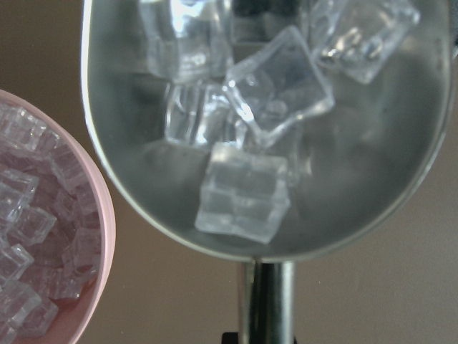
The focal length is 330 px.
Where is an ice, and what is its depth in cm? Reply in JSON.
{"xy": [355, 34], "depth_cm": 13.6}
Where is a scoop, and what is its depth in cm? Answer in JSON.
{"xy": [368, 152], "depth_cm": 12.9}
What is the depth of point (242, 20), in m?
0.14
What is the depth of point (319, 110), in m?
0.13
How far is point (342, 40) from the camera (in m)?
0.14
